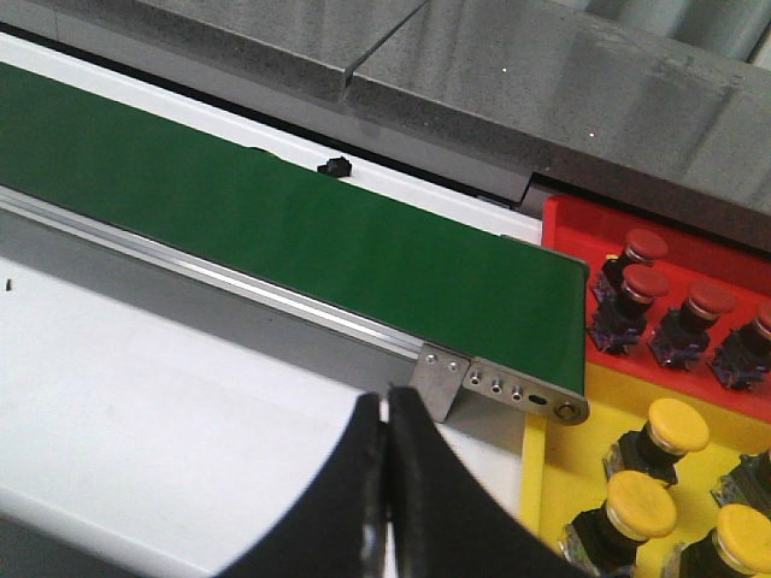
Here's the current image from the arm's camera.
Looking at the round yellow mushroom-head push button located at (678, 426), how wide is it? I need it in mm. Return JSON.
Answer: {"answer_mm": 37}
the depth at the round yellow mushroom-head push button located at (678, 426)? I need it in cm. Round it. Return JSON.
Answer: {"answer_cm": 37}
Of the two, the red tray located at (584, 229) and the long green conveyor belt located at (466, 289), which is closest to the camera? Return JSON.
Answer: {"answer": "long green conveyor belt"}
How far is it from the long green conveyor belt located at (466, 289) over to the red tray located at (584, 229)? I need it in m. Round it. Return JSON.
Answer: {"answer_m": 0.28}
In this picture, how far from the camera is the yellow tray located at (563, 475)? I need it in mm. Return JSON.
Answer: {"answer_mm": 417}
